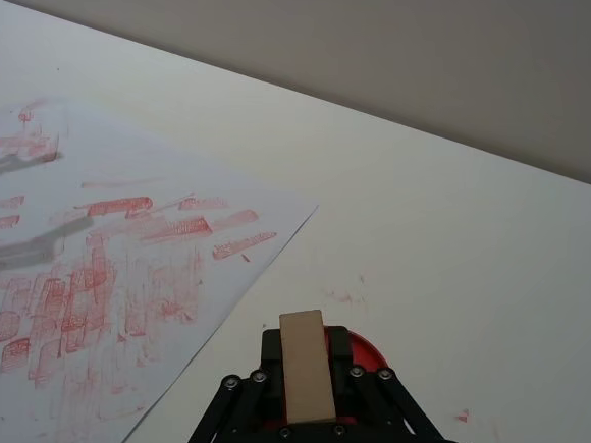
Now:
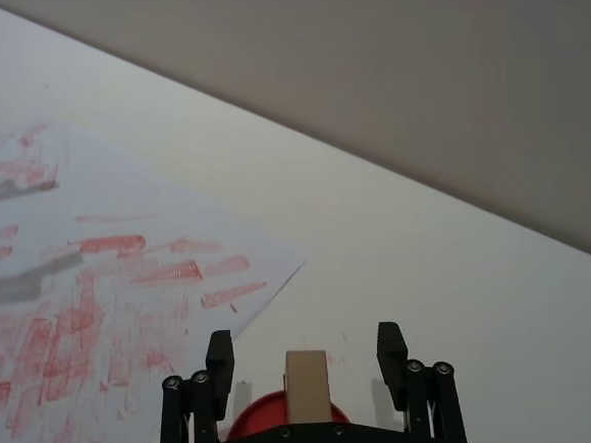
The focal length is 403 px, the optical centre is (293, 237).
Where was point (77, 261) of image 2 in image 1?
[87, 223]
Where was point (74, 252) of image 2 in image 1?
[83, 215]
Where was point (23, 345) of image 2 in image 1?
[39, 304]
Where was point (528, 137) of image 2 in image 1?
[534, 68]
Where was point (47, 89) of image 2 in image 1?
[42, 67]
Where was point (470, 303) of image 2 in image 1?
[484, 240]
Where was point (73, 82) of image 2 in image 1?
[68, 60]
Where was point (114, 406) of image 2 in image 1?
[134, 354]
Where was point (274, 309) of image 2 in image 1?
[286, 257]
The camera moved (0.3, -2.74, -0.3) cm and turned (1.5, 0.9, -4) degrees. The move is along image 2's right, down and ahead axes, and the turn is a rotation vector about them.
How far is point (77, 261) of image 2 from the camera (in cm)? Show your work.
In image 1: (87, 223)
Lens distortion: small
Without the rotation = (87, 223) rotated by (-1.5, -0.9, 4) degrees = (80, 219)
Parallax in y = 219 - 261 = -42 px
Pixels from centre = 219 - 237 = -18 px
Depth = (focal length · move down - pixels from centre · move ahead) / parallax = (403 · (-2.74) - (-18) · (-0.3)) / (-42) = (-1104.22 - 5.4) / (-42) = -1109.62 / (-42) = 26.4 cm
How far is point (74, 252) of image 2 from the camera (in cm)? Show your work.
In image 1: (83, 215)
Lens distortion: small
Without the rotation = (83, 215) rotated by (-1.5, -0.9, 4) degrees = (77, 211)
Parallax in y = 211 - 252 = -41 px
Pixels from centre = 211 - 237 = -26 px
Depth = (focal length · move down - pixels from centre · move ahead) / parallax = (403 · (-2.74) - (-26) · (-0.3)) / (-41) = (-1104.22 - 7.8) / (-41) = -1112.02 / (-41) = 27.1 cm
